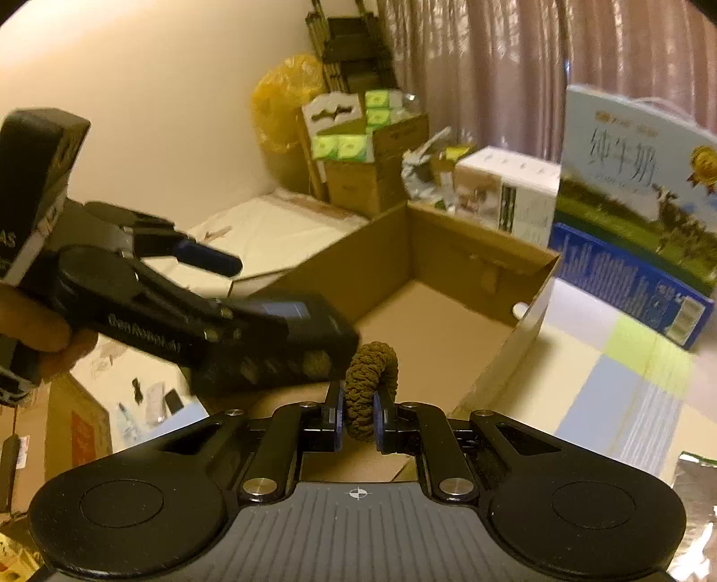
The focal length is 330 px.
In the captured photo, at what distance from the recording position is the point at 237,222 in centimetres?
142.6

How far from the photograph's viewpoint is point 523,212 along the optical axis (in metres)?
0.460

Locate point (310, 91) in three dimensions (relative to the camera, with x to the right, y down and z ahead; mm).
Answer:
(-205, -958, 1235)

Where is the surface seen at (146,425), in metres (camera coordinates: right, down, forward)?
(-0.513, 0.284, 0.664)

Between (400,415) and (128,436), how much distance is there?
849 mm

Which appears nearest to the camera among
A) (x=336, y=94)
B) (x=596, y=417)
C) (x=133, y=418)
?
(x=596, y=417)

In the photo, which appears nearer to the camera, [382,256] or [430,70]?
[382,256]

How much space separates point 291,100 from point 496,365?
1.413m

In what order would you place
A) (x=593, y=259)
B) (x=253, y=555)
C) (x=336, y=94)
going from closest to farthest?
1. (x=253, y=555)
2. (x=593, y=259)
3. (x=336, y=94)

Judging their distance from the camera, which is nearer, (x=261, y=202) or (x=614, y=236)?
(x=614, y=236)

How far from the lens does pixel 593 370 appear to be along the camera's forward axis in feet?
1.092

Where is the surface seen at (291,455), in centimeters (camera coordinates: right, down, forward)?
(-1.4, 3.2, 6.8)

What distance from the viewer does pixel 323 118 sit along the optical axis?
4.217ft

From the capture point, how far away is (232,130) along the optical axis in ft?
4.357

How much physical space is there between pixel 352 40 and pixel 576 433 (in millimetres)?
1923

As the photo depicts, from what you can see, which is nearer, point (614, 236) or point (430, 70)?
point (614, 236)

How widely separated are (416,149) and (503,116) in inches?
21.20

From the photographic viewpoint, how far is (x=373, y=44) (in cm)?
144.8

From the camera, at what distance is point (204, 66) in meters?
1.064

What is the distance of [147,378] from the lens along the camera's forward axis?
0.782 meters

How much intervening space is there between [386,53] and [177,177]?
4.381 feet

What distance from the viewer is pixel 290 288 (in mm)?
340

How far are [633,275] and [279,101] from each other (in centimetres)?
140.8
